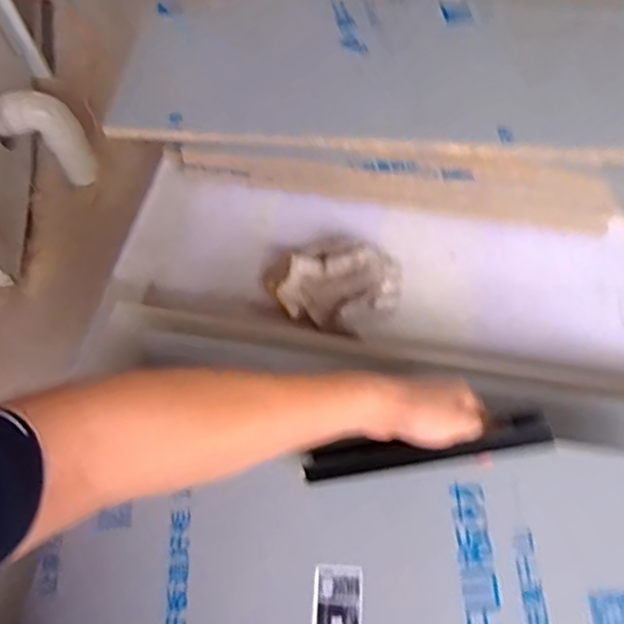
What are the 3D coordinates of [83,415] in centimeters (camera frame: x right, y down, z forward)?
(-13.3, 6.0, 36.4)

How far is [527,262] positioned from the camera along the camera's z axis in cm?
80.9

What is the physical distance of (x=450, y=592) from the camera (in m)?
0.521

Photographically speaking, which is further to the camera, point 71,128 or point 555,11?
point 71,128

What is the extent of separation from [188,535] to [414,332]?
37.8 centimetres

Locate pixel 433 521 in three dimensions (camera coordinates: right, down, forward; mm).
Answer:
(107, 184, 547)

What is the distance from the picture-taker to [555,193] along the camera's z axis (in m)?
0.834

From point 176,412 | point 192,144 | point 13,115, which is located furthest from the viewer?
point 13,115

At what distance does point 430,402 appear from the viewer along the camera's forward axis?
19.18 inches

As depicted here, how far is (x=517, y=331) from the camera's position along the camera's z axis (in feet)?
2.534

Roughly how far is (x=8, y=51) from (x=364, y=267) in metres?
1.355

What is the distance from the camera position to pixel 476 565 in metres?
0.510

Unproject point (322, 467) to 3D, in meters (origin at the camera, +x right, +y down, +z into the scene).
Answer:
(0.009, 0.132, 0.531)

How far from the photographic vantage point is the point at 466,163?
79.1 cm

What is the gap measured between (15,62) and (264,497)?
1573mm

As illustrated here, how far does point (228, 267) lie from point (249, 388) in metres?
0.514

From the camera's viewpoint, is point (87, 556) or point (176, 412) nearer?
point (176, 412)

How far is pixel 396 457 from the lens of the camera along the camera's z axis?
1.706ft

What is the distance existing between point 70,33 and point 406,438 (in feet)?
7.173

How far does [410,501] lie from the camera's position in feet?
1.817

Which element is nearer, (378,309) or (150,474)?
(150,474)

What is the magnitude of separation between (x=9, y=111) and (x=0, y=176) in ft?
0.693

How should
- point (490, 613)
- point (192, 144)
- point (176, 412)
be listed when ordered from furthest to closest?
point (192, 144)
point (490, 613)
point (176, 412)
